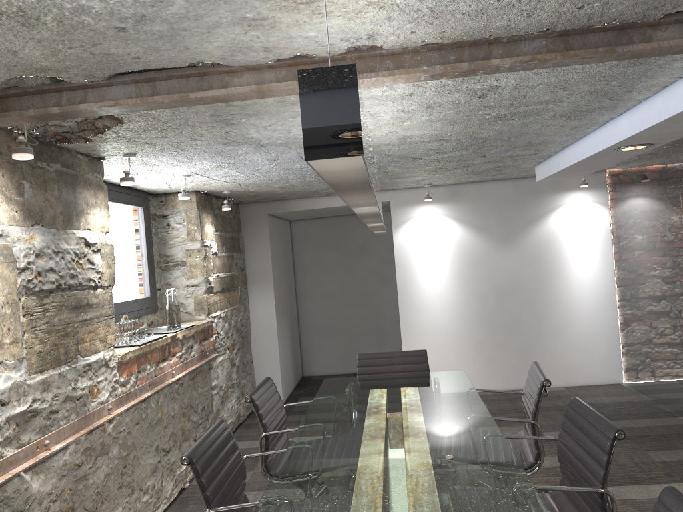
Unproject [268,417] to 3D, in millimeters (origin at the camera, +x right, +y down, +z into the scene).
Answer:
(-384, 848, 3114)

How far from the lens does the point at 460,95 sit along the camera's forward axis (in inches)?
99.5

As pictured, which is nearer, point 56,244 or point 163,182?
point 56,244

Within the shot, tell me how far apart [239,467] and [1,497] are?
90 cm

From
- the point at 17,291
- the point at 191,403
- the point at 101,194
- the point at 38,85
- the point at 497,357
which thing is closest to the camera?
the point at 38,85

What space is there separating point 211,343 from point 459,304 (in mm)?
2594

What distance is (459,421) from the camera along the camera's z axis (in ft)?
8.90

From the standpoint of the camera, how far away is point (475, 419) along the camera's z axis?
2.72 m

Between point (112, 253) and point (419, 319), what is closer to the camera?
point (112, 253)

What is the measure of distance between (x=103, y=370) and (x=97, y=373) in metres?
0.06

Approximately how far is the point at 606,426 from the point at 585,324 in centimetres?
416

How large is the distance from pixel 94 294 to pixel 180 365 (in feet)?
3.87

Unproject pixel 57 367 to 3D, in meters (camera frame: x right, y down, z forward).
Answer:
(-1.29, 0.50, 2.68)

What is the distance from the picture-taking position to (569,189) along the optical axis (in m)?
5.97

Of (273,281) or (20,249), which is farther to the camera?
(273,281)

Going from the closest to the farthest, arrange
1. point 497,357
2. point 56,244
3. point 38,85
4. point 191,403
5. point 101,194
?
point 38,85 → point 56,244 → point 101,194 → point 191,403 → point 497,357

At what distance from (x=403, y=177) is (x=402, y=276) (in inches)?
50.7

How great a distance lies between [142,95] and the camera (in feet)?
6.49

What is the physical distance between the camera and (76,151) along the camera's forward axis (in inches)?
118

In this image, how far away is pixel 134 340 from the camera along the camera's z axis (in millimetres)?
3822

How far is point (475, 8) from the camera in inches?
63.3

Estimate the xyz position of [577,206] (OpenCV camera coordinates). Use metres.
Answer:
(2.38, -0.50, 5.97)

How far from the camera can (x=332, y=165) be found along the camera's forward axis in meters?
0.77
